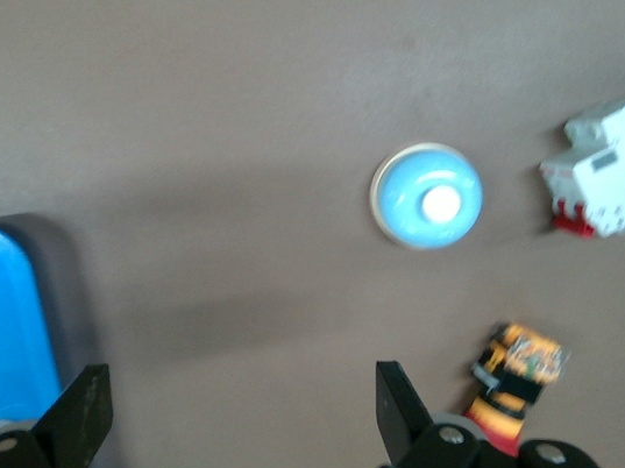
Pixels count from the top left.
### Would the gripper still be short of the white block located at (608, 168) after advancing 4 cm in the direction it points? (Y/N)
Y

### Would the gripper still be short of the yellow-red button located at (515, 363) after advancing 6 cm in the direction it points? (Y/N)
Y

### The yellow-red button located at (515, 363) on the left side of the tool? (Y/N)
N

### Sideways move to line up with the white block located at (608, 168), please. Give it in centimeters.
right 19.7

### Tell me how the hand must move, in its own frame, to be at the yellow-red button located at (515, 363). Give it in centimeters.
right 16.0, down 4.9, forward 10.3

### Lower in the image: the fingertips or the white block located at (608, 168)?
the fingertips

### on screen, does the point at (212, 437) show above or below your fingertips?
below

